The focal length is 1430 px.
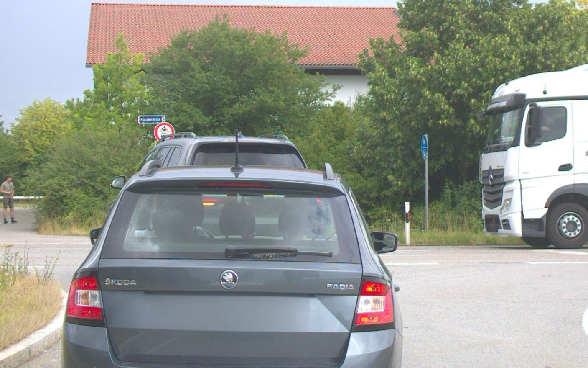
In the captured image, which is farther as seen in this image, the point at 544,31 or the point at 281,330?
the point at 544,31

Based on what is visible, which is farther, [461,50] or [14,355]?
[461,50]

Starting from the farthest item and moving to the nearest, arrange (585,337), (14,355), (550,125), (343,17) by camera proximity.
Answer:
(343,17) → (550,125) → (585,337) → (14,355)

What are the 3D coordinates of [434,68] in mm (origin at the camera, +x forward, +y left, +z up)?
(40893, -3996, 3270)

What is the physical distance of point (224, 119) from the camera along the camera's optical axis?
156ft

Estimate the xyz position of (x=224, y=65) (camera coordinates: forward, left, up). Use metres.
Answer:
(49.22, 2.40, 4.03)

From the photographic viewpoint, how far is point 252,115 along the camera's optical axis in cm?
4819

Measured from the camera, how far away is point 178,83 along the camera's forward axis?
4891 centimetres

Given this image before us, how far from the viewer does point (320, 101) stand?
49.7m

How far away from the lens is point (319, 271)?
625 cm

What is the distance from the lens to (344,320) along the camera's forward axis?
20.5ft

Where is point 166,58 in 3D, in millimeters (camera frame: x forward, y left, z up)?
(49667, 4406, 4310)

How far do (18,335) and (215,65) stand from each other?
3855 cm

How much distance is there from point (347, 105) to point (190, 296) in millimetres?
42982

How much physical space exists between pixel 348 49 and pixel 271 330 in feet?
180

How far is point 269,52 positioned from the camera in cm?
4737

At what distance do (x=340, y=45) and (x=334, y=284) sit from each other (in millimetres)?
55696

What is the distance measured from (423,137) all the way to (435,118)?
835mm

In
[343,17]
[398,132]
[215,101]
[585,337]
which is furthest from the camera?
[343,17]

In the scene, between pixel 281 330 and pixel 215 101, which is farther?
pixel 215 101

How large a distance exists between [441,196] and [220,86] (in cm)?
811

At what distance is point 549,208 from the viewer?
2994cm

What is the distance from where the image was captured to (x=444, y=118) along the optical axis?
136 feet
